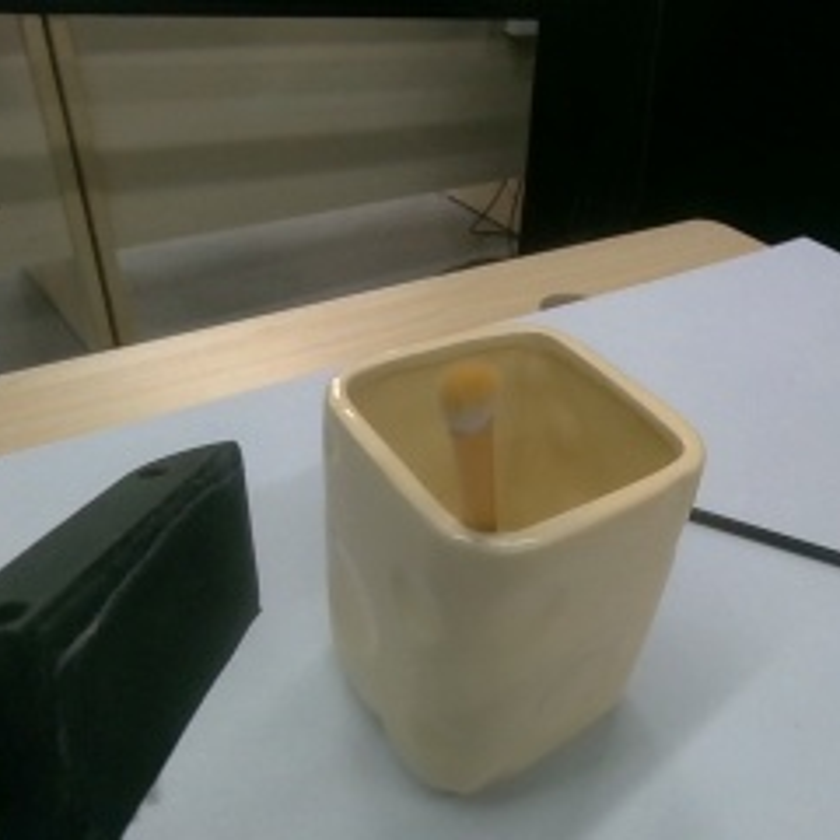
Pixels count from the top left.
[request] How far does the cup seen at column 505, row 561 lie from the point of view of this shot? Give it in mm.
[reply] 162
[request] Quick check: the cup seen at column 505, row 561 wider than 40 mm? (Y/N)
[reply] Y
